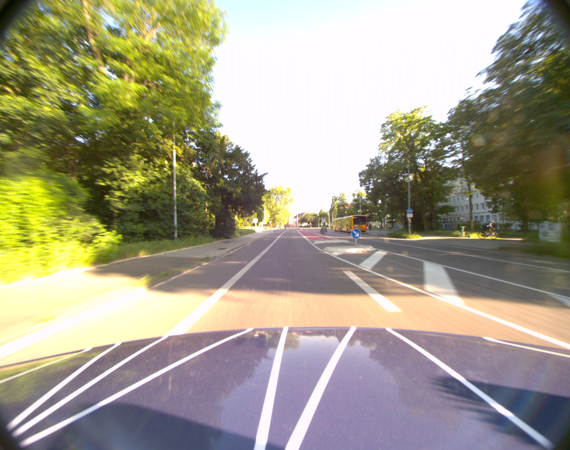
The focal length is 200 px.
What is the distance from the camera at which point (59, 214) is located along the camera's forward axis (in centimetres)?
746

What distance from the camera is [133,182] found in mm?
11199

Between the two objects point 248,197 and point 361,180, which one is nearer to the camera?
point 248,197

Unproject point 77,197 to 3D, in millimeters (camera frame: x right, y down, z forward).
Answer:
(-8834, -1273, 8464)

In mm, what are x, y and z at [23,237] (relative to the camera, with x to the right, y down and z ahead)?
(-9095, 365, 6943)

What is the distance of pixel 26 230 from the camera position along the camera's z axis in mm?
6763

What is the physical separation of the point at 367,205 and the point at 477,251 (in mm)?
62703

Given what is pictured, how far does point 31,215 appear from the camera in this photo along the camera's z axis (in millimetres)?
6750

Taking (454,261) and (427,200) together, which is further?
(427,200)

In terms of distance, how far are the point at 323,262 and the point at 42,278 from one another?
928 centimetres

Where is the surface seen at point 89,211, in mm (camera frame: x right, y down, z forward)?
(-11572, -906, 11800)

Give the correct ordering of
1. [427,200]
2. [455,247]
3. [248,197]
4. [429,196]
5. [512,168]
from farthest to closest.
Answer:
[427,200] → [429,196] → [248,197] → [455,247] → [512,168]

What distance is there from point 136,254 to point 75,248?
2215mm

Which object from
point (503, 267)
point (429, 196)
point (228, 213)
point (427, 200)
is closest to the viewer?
point (503, 267)

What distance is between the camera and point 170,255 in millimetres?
11028

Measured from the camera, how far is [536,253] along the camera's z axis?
972cm

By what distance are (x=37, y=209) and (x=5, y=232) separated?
40.0 inches

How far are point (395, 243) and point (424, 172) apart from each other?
64.4 feet

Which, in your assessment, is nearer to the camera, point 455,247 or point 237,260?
point 237,260

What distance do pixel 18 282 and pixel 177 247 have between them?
770 cm

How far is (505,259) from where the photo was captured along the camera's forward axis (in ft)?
30.0

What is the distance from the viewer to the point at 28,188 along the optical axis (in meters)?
7.05

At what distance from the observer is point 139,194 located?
12901 millimetres
